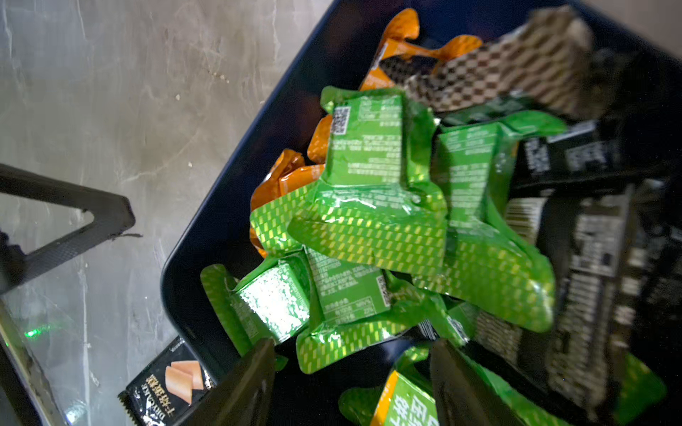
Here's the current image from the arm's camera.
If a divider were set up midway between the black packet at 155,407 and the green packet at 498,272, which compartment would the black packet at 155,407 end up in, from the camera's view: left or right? Left
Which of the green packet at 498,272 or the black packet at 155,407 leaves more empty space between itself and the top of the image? The black packet
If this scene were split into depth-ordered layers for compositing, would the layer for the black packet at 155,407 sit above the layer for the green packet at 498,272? No
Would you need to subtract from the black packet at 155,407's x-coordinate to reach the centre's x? No
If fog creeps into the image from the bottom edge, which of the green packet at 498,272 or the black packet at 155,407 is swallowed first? The black packet
